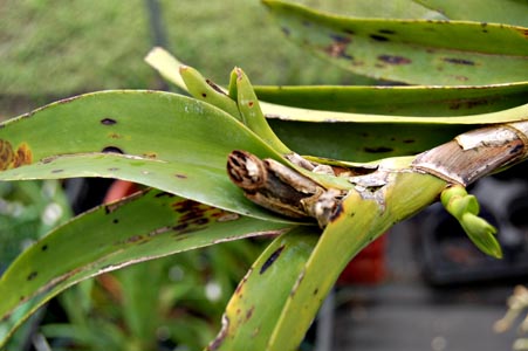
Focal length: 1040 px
how far between the dried papery sheath at column 281, row 187 and the dark brown spot on leaf at column 393, row 60
[a] 15.0 cm
[b] 9.2 cm
[c] 5.7 cm
[d] 3.5 cm
-> a
How much is the width of the broad green leaf at column 369, row 125?
[a] 6.7 cm
[b] 3.3 cm
-> b
What's the overall length of the green leaf at column 471, row 219?
[a] 1.8 cm
[b] 0.5 cm
[c] 3.4 cm
[d] 0.9 cm
-> c
Figure out the length of the dark brown spot on leaf at column 393, row 60.
[a] 1.7 cm
[b] 18.3 cm
[c] 8.3 cm
[d] 3.8 cm
-> a
How long is it, the dried papery sheath at column 281, row 187?
[a] 1.7 cm
[b] 4.7 cm
[c] 1.1 cm
[d] 2.9 cm
-> b
Ignore everything else; how wide is the dried papery sheath at column 281, row 187?
[a] 1.9 cm
[b] 3.1 cm
-> a
Identify whichever of the green leaf at column 471, row 219 and the curved leaf blade at column 363, row 138 lies farther from the camera.
[a] the green leaf
[b] the curved leaf blade
-> b
For my lab report, what is the width of the dark brown spot on leaf at column 393, row 60? Use centimetres.
-> 0.4 cm
